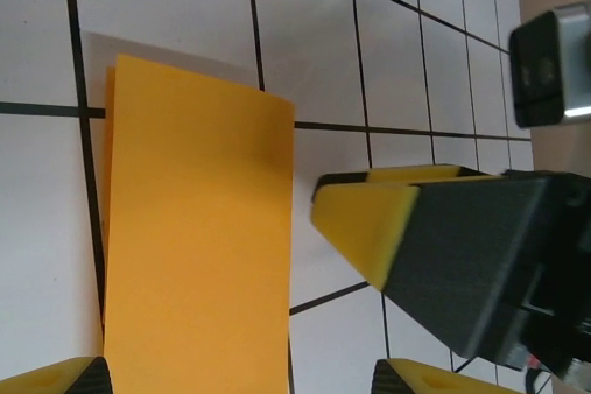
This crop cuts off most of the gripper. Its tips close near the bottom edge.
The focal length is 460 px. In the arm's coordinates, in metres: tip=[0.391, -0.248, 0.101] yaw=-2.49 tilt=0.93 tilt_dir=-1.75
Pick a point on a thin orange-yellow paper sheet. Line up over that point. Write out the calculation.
Thin orange-yellow paper sheet: pixel (198, 243)
Spot straight below the gripper: (52, 331)
Gap right in the picture ~ 0.057 m
Gap up in the picture ~ 0.032 m
Picture right, in the arm's axes = (cos(yaw), sin(yaw)) = (cos(-2.49), sin(-2.49)) = (-0.795, -0.606)
Picture up, in the arm's axes = (-sin(yaw), cos(yaw)) = (0.606, -0.795)
Move = gap right * picture right + gap up * picture up = 0.057 * (-0.795, -0.606) + 0.032 * (0.606, -0.795) = (-0.026, -0.060) m
New position = tip + move = (0.391, -0.248) + (-0.026, -0.060) = (0.365, -0.308) m
Length of the move = sqrt((-0.026)**2 + (-0.060)**2) = 0.065 m
Already lined up (within 0.02 m)? 0.065 >= 0.02, so no
